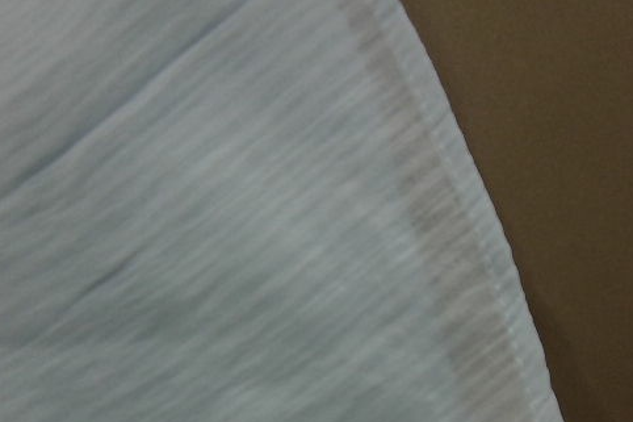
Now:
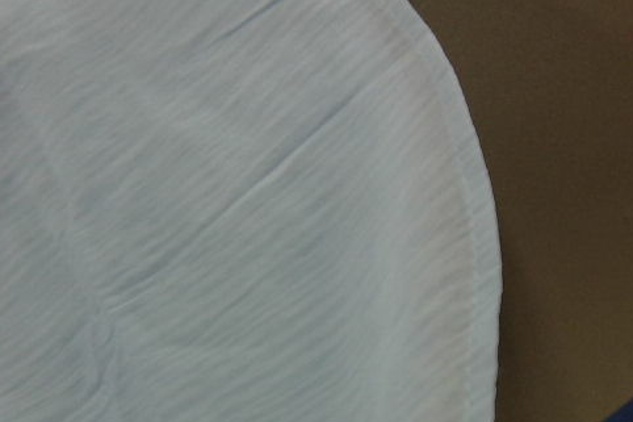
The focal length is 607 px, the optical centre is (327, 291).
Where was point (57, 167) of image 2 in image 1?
out of view
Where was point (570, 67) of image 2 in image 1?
[598, 34]
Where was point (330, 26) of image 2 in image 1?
out of view
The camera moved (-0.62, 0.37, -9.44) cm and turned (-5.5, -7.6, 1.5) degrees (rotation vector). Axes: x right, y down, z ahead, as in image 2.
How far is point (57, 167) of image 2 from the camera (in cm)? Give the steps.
Same point in image 1: out of view, so can't triangulate
Depth by eye: about 26.8 cm
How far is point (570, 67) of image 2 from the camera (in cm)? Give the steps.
Same point in image 1: (598, 34)
Lens distortion: small
Corrected for the turn = (598, 34) rotated by (5.5, 7.6, -1.5) degrees = (710, -70)
Shift in x = 710 - 570 = 140 px
Pixels from centre = 710 - 327 = 383 px
Depth = (focal length * move right - pixels from centre * move ahead) / shift = (607 * (-0.62) - 383 * (-9.44)) / 140 = (-376.34 - (-3615.52)) / 140 = 3239.18 / 140 = 23.1 cm
